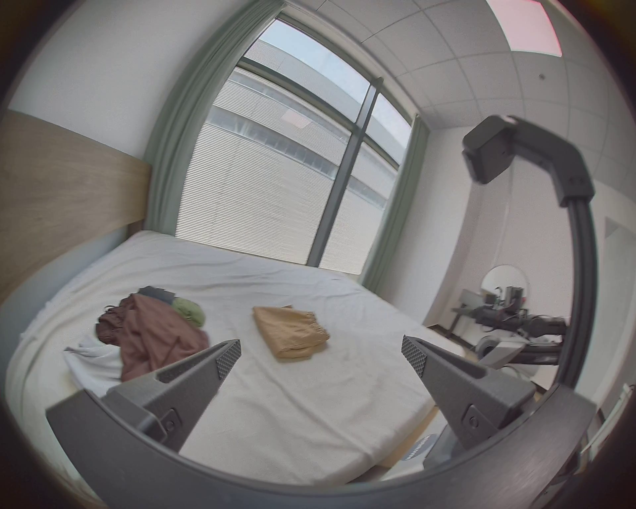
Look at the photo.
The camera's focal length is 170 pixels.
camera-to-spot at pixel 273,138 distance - 135 centimetres
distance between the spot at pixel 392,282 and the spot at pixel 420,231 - 79 centimetres
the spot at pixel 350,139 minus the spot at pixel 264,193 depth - 27 centimetres
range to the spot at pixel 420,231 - 206 centimetres
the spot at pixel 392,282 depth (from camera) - 225 centimetres
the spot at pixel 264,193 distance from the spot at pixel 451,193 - 223 centimetres
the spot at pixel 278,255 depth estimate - 172 centimetres
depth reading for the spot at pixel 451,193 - 178 centimetres
